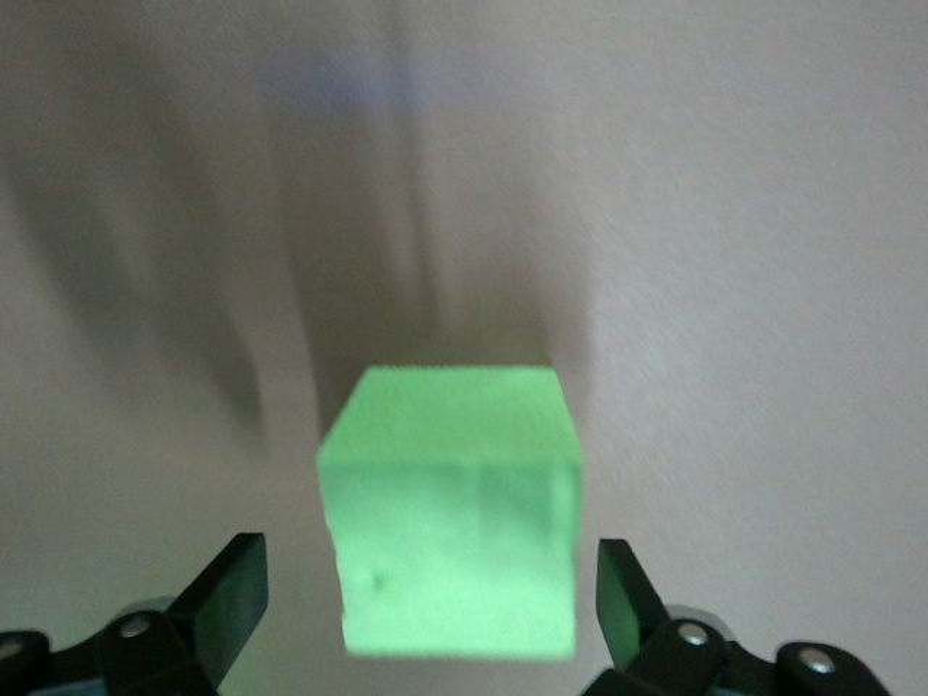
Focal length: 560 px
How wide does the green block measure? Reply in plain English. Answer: Somewhere near 5.9 centimeters.
